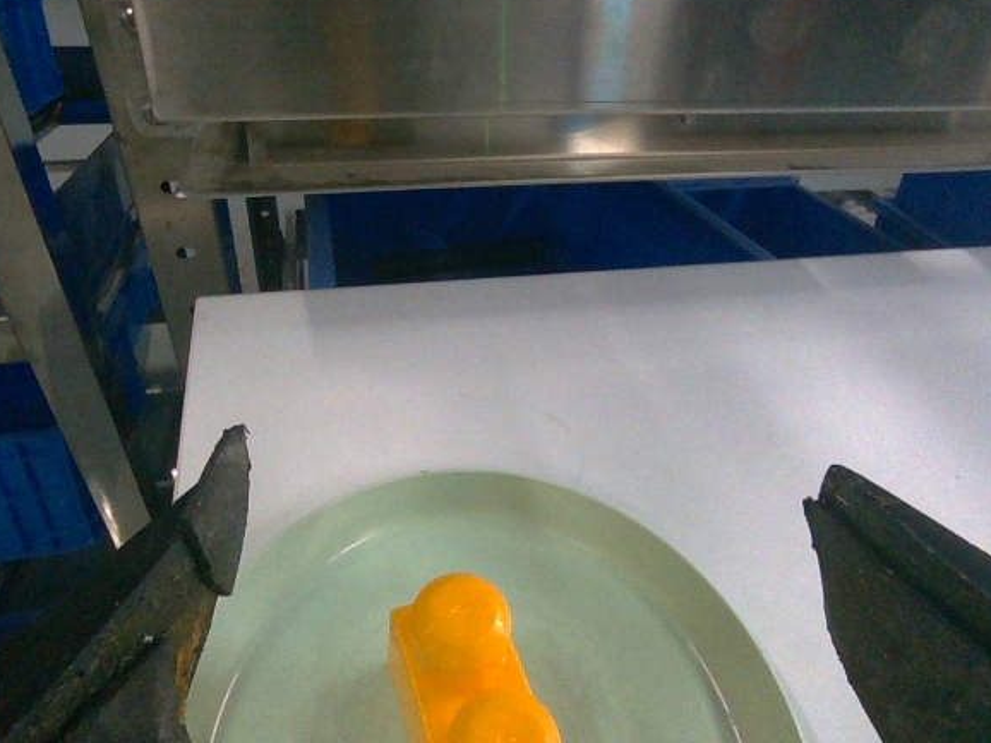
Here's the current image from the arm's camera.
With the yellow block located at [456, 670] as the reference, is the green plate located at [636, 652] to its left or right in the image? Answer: Right.
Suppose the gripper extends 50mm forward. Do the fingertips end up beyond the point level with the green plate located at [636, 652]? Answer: No.
